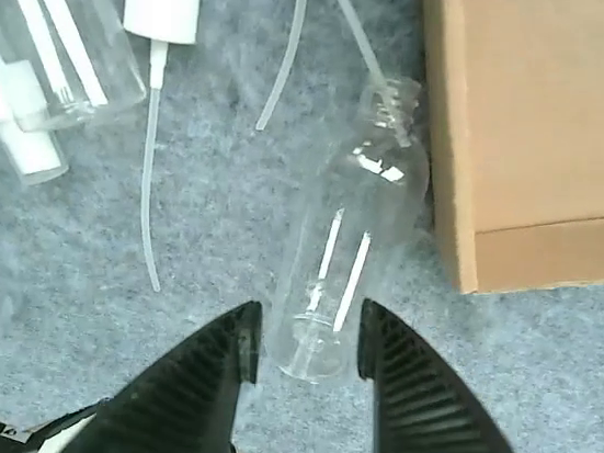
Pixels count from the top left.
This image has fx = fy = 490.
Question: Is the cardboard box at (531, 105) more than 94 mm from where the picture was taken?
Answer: yes

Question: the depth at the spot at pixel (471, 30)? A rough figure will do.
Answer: The camera is 171 mm from the spot at pixel (471, 30).

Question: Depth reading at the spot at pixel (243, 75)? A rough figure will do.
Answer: The depth is 182 mm.

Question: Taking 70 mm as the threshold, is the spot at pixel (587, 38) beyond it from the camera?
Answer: yes

